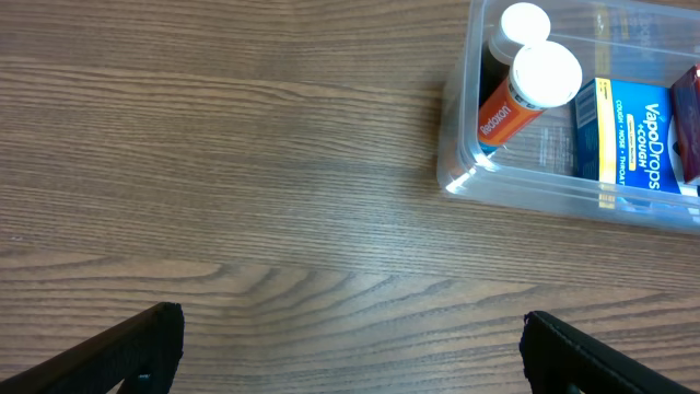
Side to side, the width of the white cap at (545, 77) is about 0.03 m.
